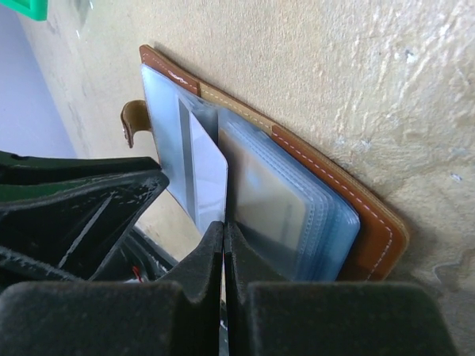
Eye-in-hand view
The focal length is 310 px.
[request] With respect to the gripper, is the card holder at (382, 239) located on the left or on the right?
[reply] right
